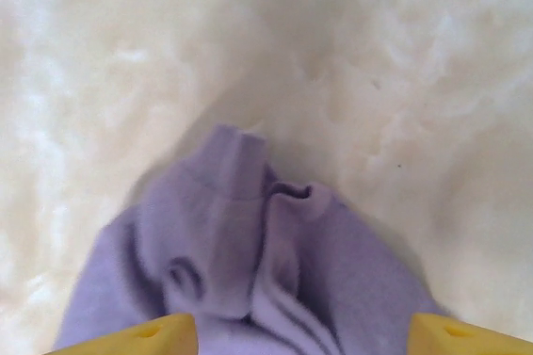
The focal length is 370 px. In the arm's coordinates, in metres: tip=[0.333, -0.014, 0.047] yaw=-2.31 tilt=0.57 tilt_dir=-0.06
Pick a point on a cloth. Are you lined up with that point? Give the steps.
Cloth: pixel (301, 301)
Where the gripper would land: (336, 298)
Offset right in the picture ≈ -0.012 m
Offset up in the picture ≈ -0.003 m
Picture right, in the arm's axes = (cos(yaw), sin(yaw)) = (cos(-2.31), sin(-2.31)) = (-0.674, -0.739)
Picture up, in the arm's axes = (-sin(yaw), cos(yaw)) = (0.739, -0.674)
Move = offset right × picture right + offset up × picture up = -0.012 × (-0.674, -0.739) + (-0.003) × (0.739, -0.674) = (0.006, 0.011) m
Target = tip + move = (0.333, -0.014) + (0.006, 0.011) = (0.339, -0.003) m
Distance to move = √(0.006² + 0.011²) = 0.013 m
Lined up (within 0.02 m)? 0.013 < 0.02, so yes
